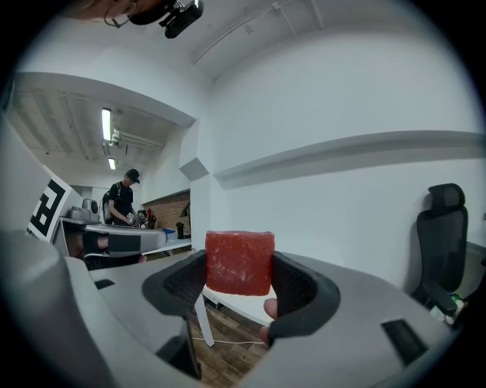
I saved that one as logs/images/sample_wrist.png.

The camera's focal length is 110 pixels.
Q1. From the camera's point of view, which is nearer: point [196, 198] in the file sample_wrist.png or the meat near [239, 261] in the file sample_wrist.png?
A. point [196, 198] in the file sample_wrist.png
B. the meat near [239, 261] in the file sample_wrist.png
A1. B

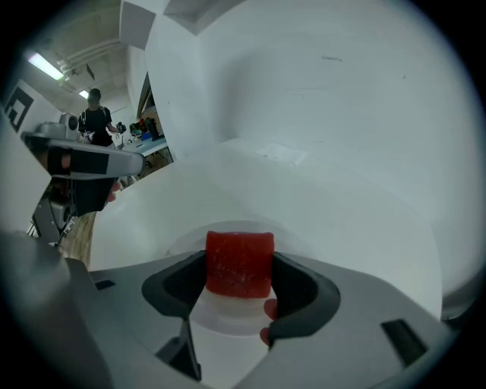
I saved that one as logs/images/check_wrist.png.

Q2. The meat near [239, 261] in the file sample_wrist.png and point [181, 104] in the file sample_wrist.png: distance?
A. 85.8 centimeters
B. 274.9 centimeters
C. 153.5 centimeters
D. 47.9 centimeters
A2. C

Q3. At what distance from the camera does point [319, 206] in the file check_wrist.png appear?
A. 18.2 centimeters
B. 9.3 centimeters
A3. A

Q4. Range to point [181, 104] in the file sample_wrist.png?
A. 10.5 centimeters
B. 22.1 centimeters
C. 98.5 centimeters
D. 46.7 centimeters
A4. C

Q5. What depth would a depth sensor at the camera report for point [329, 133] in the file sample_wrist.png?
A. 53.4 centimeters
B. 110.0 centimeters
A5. A

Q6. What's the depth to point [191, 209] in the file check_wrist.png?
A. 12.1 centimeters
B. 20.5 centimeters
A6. B

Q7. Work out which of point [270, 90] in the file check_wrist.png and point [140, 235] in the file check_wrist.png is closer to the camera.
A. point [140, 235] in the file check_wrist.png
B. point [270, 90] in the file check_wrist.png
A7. A

